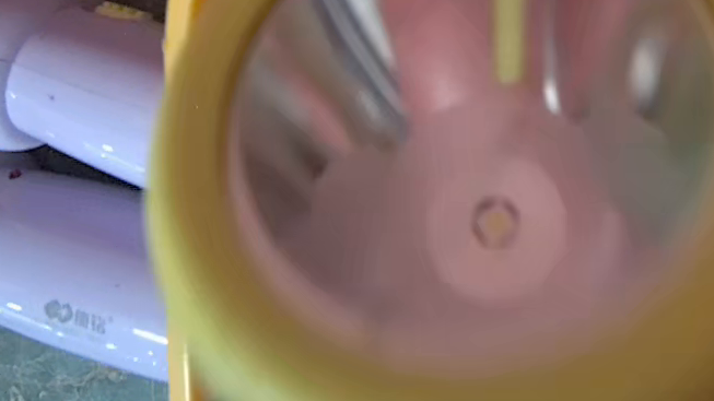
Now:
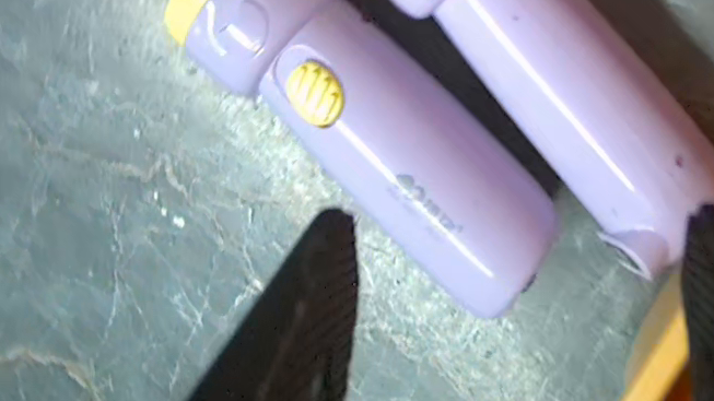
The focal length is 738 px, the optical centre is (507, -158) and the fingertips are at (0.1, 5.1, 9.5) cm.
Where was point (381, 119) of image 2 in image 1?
[20, 265]
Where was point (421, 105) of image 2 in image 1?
[61, 227]
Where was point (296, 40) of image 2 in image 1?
out of view
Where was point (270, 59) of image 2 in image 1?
out of view
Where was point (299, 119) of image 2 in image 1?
out of view
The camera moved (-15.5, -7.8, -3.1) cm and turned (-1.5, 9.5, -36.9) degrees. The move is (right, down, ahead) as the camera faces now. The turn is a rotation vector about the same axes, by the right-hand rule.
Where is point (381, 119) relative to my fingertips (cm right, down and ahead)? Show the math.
In image 1: (20, 265)
Lens distortion: small
Corrected for the turn = (20, 265) rotated by (1.5, -9.5, 36.9) degrees = (-355, -167)
Disparity in x = -355 − 381 = -736 px
Pixels from centre = -355 − 507 = -862 px
Depth = (focal length × move right − pixels from centre × move ahead) / disparity = (738 × (-15.5) − (-862) × (-3.1)) / (-736) = (-11439 − 2672.2) / (-736) = -14111.2 / (-736) = 19.2 cm
Right of the camera ≈ -3.3 cm
Down from the camera ≈ 6.7 cm
Offset = (right, down, depth) − fingertips = (-3.3, 6.7, 19.2) − (0.1, 5.1, 9.5) = (-3.4, 1.6, 9.7) cm
Between the fingers? no
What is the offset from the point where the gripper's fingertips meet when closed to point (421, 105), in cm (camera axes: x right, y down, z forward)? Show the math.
In image 1: (61, 227)
Lens distortion: small
Corrected for the turn = (61, 227) rotated by (1.5, -9.5, 36.9) degrees = (-281, -173)
Disparity in x = -281 − 421 = -702 px
Pixels from centre = -281 − 507 = -788 px
Depth = (focal length × move right − pixels from centre × move ahead) / disparity = (738 × (-15.5) − (-788) × (-3.1)) / (-702) = (-11439 − 2442.8) / (-702) = -13881.8 / (-702) = 19.8 cm
Right of the camera ≈ -2.3 cm
Down from the camera ≈ 6.6 cm
Offset = (right, down, depth) − fingertips = (-2.3, 6.6, 19.8) − (0.1, 5.1, 9.5) = (-2.4, 1.5, 10.3) cm
Between the fingers? no
